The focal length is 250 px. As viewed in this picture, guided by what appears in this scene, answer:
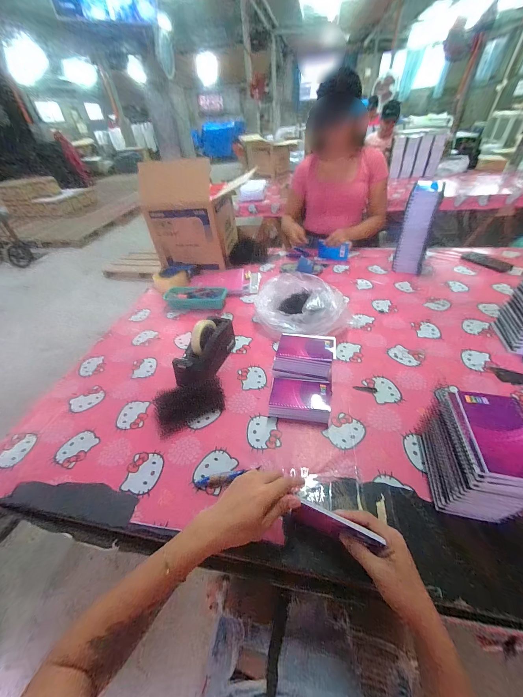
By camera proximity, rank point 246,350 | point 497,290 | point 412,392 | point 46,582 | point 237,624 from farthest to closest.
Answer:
1. point 46,582
2. point 497,290
3. point 246,350
4. point 412,392
5. point 237,624

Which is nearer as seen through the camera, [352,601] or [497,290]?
[352,601]

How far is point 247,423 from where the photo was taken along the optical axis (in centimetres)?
57.4

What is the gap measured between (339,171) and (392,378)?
3.375 ft

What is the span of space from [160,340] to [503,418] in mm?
832

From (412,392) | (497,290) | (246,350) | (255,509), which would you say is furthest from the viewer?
(497,290)

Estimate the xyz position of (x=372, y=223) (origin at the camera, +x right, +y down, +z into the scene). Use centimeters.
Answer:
(49.8, -55.8, 113.8)

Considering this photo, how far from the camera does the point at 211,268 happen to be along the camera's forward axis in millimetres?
1110

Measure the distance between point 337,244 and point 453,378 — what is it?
0.734m

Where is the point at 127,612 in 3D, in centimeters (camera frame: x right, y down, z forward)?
(-16.3, 32.1, 30.8)

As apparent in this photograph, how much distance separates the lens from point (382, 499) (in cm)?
44.5

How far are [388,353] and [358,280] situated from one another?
0.415 meters

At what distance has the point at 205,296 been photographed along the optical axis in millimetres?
924

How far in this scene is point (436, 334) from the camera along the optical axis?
74.2 cm

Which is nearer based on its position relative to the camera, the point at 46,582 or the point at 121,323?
the point at 121,323

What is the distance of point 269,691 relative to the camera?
1.264 feet

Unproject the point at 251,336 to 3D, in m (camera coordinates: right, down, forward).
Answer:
(-0.033, -0.038, 0.801)

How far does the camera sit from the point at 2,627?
1.053m

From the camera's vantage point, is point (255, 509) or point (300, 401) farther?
point (300, 401)

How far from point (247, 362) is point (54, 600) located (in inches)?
55.24

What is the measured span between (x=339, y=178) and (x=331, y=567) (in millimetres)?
1415

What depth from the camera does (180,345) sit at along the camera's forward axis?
31.36 inches

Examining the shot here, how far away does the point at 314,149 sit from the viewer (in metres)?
1.164
